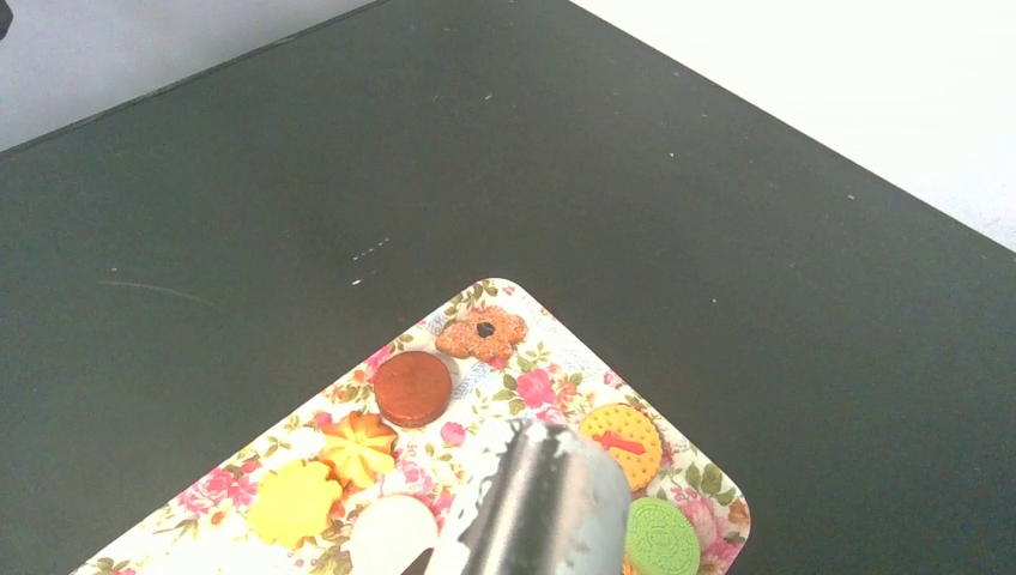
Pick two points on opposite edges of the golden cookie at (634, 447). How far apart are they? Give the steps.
Physical size ≈ 4.6 cm
Opposite edges: (598, 408), (656, 471)
Apparent size = √((656 - 598)² + (471 - 408)²) = 86 px
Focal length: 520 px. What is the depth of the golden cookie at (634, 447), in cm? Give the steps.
Distance from the camera = focal length · physical size / apparent size = 520 · 4.6 / 86 = 27.8 cm
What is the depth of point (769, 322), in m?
0.36
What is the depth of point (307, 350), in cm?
32.5
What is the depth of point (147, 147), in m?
0.41
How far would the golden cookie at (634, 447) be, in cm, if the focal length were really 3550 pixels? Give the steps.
Distance from the camera = focal length · physical size / apparent size = 3550 · 4.6 / 86 = 189.9 cm
